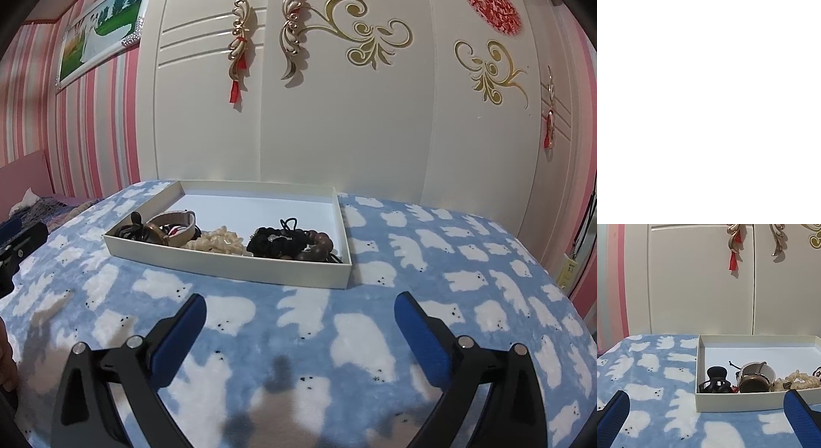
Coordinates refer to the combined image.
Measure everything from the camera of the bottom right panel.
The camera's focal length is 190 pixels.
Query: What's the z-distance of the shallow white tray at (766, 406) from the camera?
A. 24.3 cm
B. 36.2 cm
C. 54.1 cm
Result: A
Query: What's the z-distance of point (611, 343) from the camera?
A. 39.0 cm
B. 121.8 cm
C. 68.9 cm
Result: B
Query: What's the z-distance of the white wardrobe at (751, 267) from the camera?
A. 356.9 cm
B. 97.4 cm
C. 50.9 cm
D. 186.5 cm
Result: C
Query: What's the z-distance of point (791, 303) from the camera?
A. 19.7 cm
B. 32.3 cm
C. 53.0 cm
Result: C
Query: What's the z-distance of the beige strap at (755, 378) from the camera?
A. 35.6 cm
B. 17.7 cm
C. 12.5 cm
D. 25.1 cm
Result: D
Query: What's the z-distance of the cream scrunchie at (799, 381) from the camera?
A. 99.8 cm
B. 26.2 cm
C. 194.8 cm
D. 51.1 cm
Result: B
